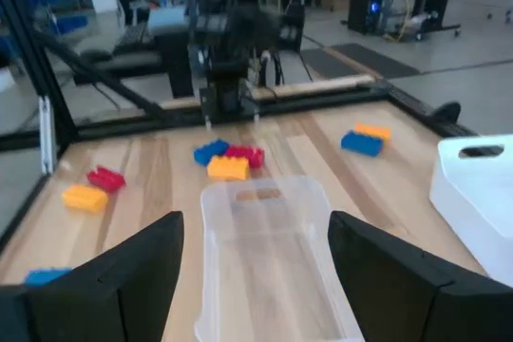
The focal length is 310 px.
fingertips to the orange block near x=227, y=167, forward component along the tool axis only? Round it.
39 centimeters.
State whether the orange block near x=227, y=167 appears left or right of the gripper.
Left.
Please tell me the depth of the red block near x=253, y=153 as seen from the camera. Round it.
54 centimeters.
